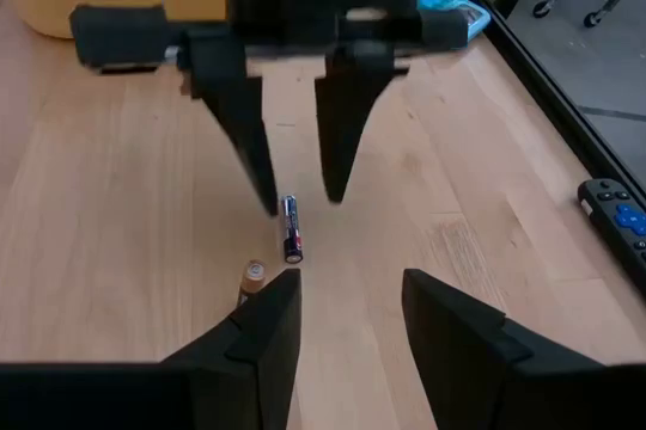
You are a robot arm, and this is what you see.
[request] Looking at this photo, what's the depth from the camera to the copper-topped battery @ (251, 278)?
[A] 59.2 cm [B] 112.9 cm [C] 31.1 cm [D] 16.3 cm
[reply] [D]
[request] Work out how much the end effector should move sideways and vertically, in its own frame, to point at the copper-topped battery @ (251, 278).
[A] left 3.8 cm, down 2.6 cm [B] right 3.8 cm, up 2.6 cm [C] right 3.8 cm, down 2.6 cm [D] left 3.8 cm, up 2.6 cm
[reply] [A]
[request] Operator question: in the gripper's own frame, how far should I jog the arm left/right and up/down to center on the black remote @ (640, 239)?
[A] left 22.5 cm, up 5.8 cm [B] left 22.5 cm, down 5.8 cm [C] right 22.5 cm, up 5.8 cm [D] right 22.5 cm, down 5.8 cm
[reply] [D]
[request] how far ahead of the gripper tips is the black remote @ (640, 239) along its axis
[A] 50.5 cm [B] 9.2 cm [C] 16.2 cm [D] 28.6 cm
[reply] [C]
